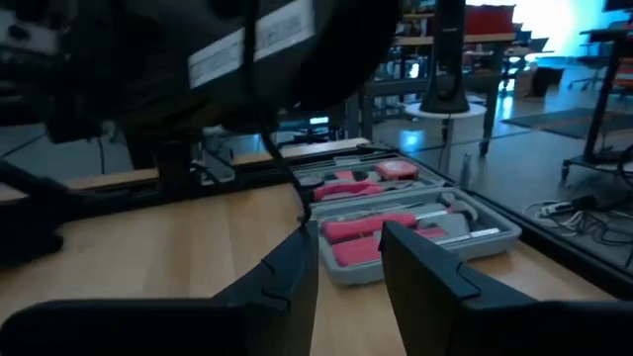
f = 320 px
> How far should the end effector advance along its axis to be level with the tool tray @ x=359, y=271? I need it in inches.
5.6 inches
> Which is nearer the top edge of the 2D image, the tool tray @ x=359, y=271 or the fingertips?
the fingertips
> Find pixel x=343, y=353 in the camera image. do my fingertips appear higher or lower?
higher
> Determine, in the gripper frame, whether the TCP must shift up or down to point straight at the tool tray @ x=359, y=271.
down
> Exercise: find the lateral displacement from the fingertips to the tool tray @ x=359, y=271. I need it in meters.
right: 0.025 meters
